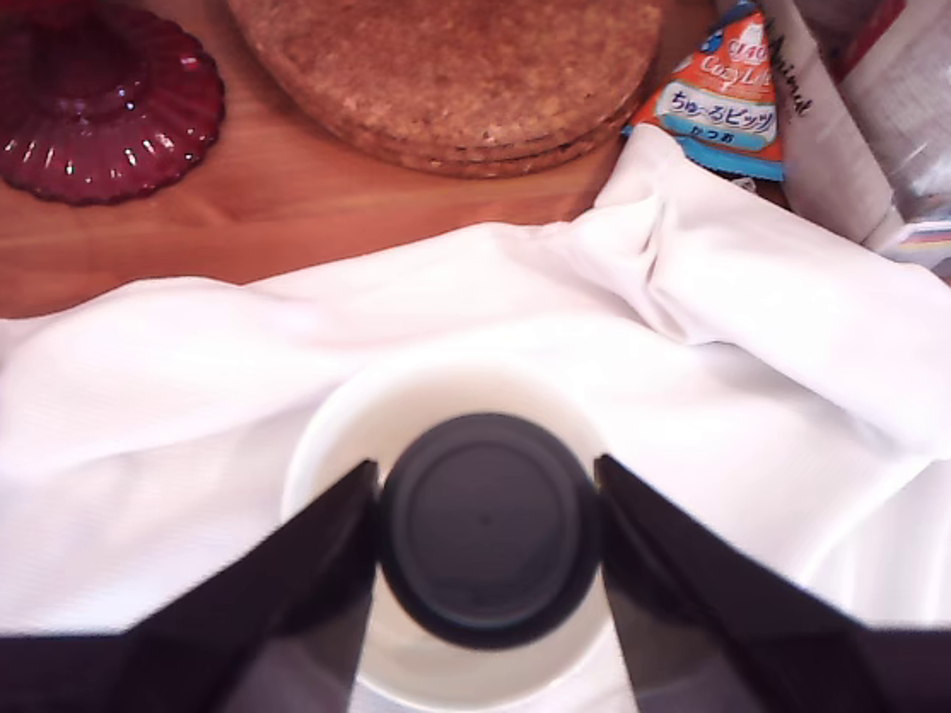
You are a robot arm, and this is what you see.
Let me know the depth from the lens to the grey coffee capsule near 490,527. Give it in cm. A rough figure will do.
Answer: 11 cm
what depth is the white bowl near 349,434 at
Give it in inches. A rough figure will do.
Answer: 8 in
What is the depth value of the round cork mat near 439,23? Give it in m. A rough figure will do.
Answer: 0.31 m
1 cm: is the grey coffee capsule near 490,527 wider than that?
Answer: yes
